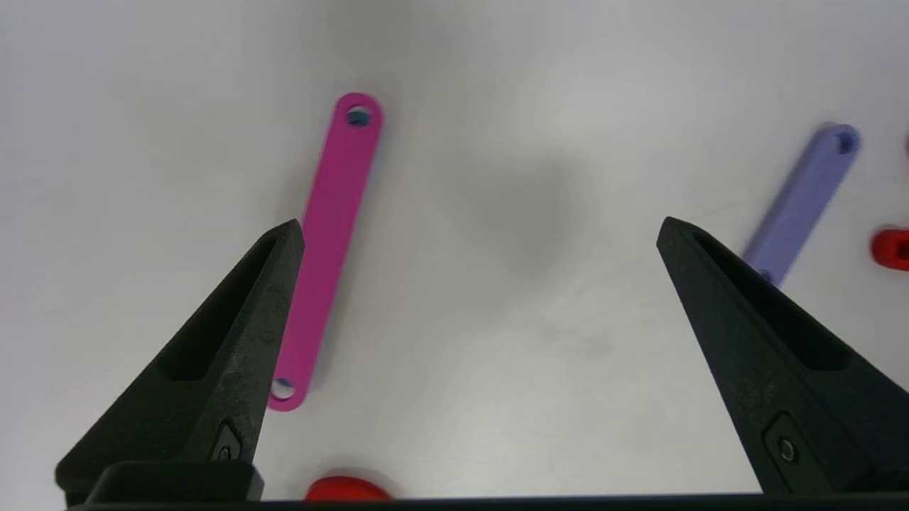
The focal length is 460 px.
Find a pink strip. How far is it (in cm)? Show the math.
Location: (351, 140)
Endpoints: (276, 410), (364, 94)
Apparent span = sqrt((364 - 276)^2 + (410 - 94)^2) = 328 px
Real span: about 13.0 cm
Distance from the camera = focal length * real span / apparent span = 460 * 13.0 / 328 = 18.2 cm
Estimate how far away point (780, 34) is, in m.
0.207
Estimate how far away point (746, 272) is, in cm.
9.3
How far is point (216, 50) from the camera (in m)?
0.188
